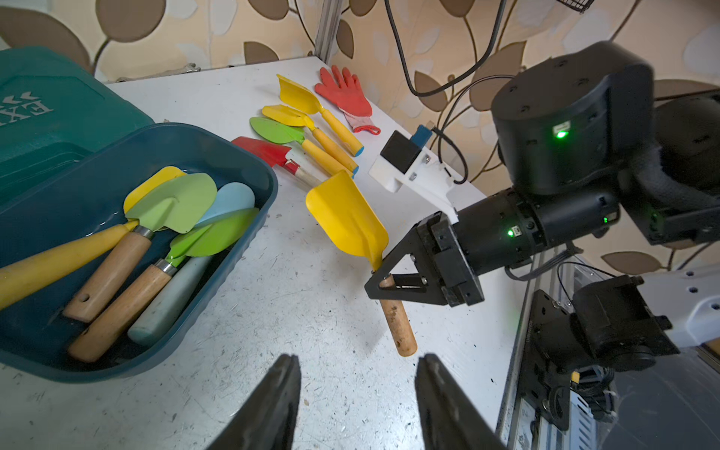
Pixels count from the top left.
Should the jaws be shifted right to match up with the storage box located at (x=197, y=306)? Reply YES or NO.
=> NO
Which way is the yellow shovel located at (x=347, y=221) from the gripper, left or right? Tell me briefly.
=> From what I can see, left.
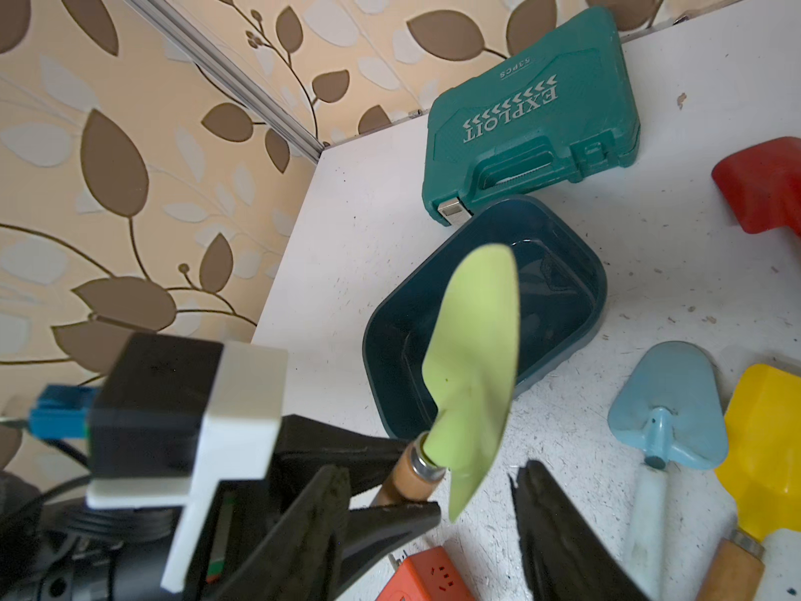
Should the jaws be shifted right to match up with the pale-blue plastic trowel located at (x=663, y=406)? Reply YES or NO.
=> YES
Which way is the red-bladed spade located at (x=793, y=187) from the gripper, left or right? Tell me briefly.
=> From what I can see, right.
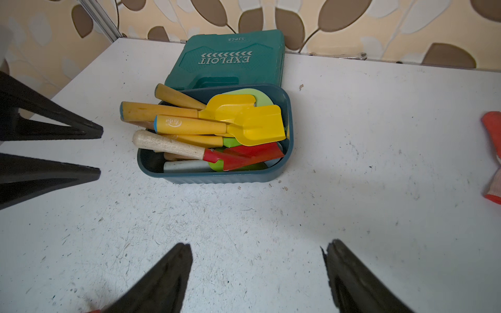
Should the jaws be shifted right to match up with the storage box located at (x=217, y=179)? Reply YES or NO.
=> NO
